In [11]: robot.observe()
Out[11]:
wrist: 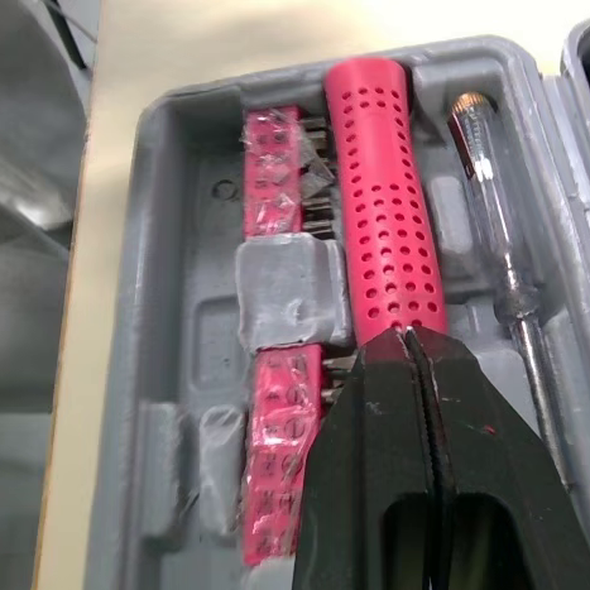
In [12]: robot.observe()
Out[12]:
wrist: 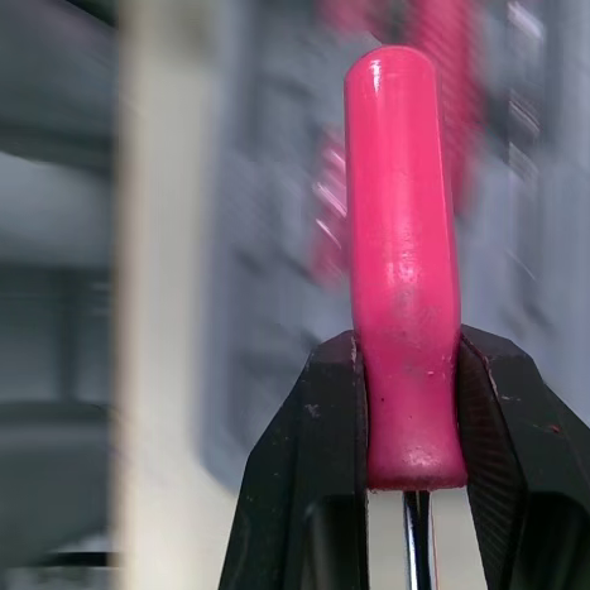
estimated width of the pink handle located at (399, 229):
0.8 inches
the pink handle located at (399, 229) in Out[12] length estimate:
3.2 inches
